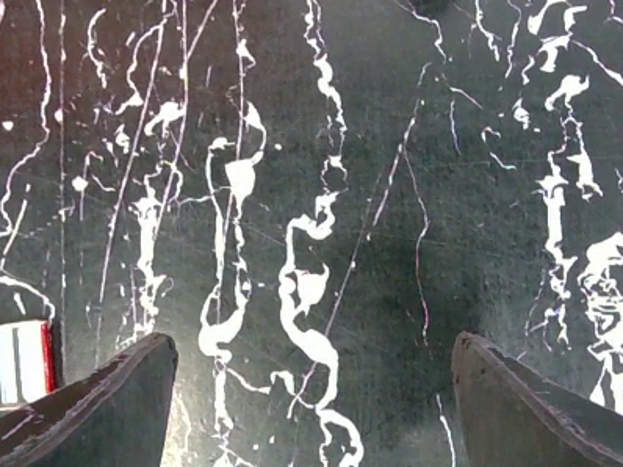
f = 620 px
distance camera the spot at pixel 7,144 30.9 centimetres
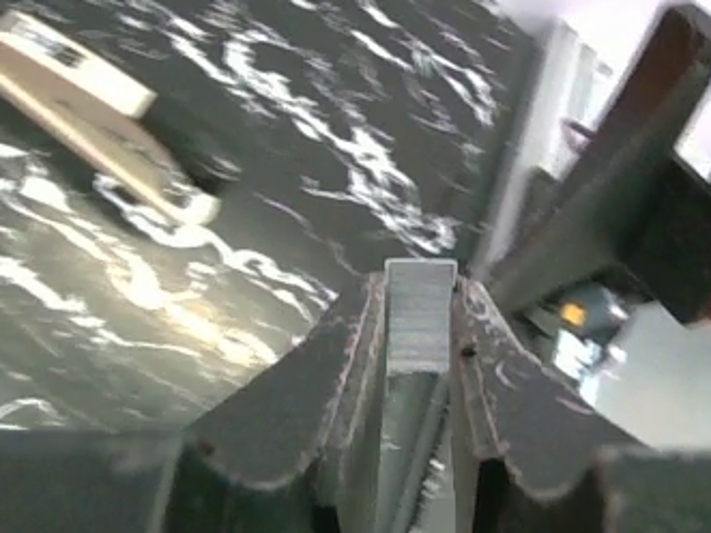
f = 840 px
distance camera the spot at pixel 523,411 8.6 centimetres
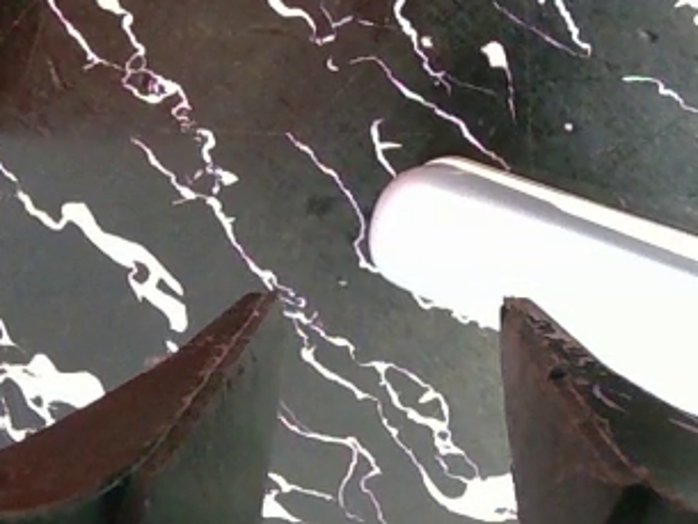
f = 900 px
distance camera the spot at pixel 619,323 18.3 centimetres
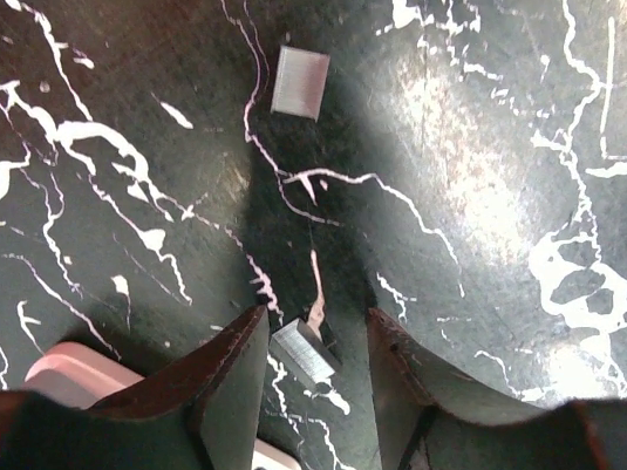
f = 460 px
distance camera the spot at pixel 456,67 12.4 centimetres
